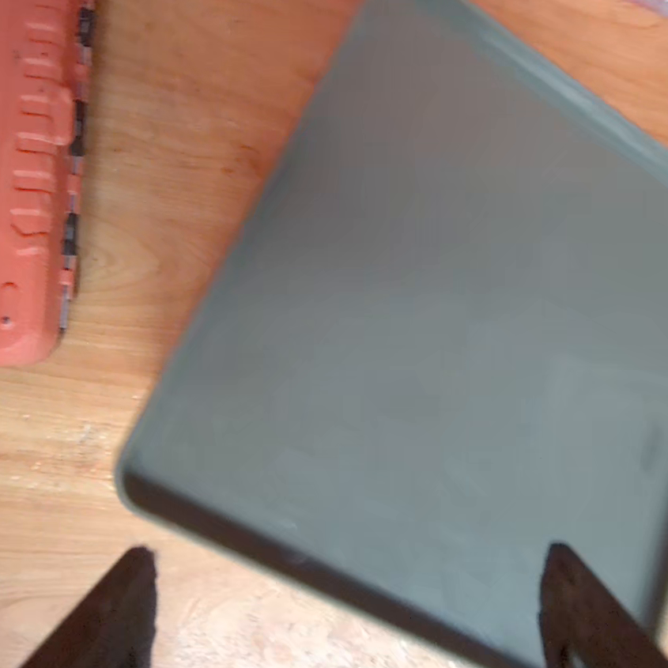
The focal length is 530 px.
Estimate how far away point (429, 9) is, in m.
0.21
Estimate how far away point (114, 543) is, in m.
0.34
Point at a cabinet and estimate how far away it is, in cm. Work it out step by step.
Position in the image: (442, 306)
Edges: (352, 609), (620, 115)
Span in the image = √((620 − 352)² + (609 − 115)²) = 562 px
Actual span ≈ 20.6 cm
Distance from the camera = focal length × actual span ÷ span in the image = 530 × 20.6 ÷ 562 = 19.4 cm
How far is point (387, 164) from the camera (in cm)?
19.5
